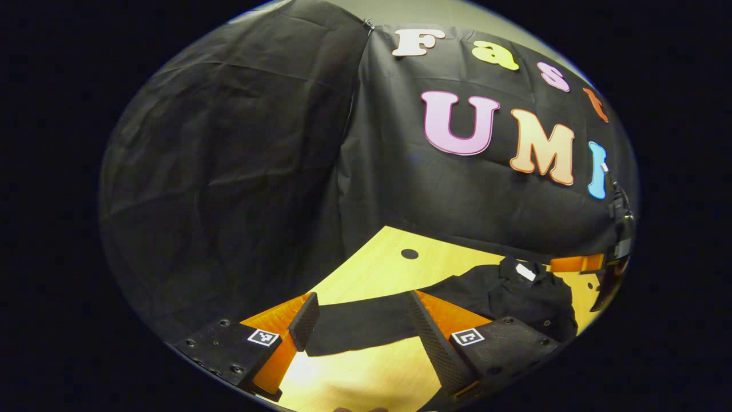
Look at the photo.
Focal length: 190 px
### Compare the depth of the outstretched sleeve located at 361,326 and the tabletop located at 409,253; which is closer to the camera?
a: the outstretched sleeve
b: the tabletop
a

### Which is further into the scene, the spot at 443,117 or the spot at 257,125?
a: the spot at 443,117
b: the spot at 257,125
a

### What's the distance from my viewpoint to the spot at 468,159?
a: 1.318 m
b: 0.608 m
b

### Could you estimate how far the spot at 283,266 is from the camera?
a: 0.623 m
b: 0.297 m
a

